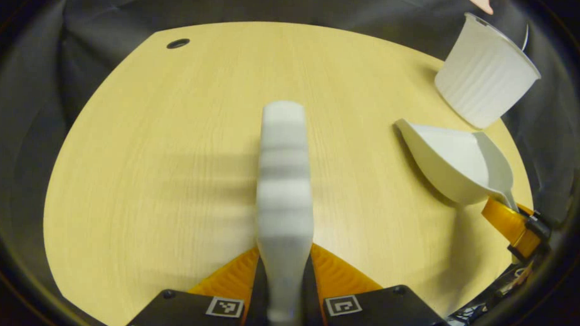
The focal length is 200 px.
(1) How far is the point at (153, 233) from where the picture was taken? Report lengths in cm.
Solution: 14.9 centimeters.
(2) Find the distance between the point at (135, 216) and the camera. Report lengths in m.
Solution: 0.154 meters.
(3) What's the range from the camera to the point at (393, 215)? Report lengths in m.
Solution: 0.183 meters.
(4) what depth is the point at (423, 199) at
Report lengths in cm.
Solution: 19.4 centimeters.
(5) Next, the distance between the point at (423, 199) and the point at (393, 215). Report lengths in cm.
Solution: 5.1 centimeters.
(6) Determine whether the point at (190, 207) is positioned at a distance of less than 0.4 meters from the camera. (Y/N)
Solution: Y.
